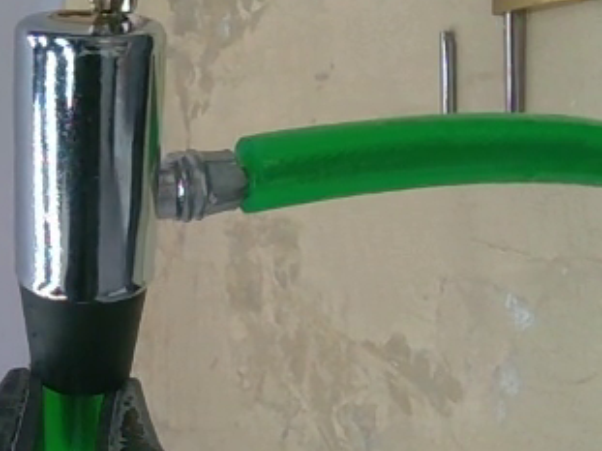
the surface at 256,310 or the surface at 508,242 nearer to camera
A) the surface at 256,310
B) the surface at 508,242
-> B)
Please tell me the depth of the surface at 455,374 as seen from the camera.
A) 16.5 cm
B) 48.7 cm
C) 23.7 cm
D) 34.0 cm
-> B)
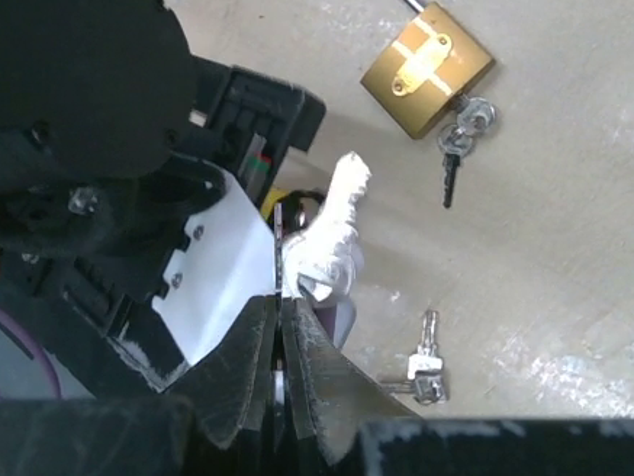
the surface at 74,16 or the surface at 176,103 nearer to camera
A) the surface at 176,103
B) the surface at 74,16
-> B)
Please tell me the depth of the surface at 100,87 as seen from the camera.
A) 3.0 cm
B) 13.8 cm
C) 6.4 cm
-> B)
